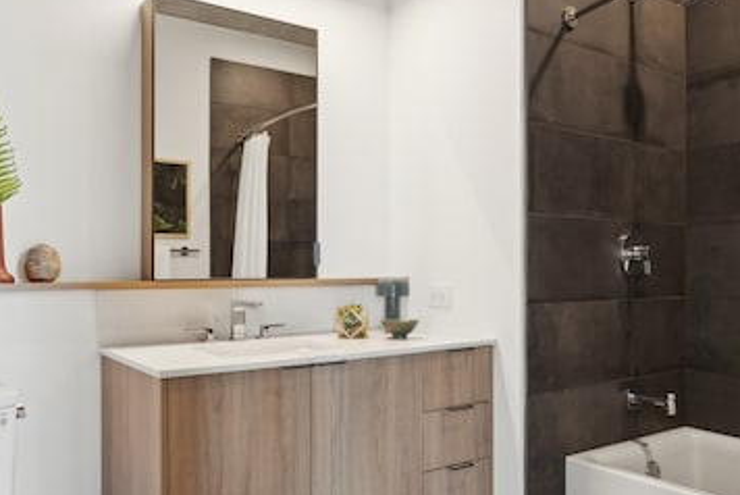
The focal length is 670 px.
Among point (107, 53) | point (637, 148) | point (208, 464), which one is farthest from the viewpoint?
point (637, 148)

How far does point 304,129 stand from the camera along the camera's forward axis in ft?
9.03

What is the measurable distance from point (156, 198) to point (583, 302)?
5.23 feet

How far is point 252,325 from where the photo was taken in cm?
255

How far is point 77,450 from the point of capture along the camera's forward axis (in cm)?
214

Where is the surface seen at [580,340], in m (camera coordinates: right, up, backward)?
(0.78, -0.35, -2.52)

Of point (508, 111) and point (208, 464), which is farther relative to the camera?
point (508, 111)

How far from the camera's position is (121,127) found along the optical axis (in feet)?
7.65

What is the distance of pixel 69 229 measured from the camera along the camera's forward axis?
221 centimetres

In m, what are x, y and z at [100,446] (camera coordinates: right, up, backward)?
(-0.90, -0.66, -2.18)

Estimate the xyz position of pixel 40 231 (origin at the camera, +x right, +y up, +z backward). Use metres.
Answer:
(-1.07, 0.05, -2.16)

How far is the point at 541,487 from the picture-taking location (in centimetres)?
239

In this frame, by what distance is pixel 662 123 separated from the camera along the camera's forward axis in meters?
2.88

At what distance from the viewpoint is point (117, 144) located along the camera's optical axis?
2318 millimetres

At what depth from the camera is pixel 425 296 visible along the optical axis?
277 centimetres

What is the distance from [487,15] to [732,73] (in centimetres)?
109

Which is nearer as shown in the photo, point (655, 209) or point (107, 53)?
point (107, 53)

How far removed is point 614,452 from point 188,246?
5.79 feet

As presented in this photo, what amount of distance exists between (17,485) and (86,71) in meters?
1.37

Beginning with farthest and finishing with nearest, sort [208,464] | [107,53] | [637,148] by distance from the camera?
[637,148]
[107,53]
[208,464]

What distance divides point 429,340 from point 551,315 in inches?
17.6

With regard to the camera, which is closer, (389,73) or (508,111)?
(508,111)

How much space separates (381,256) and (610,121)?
107 centimetres
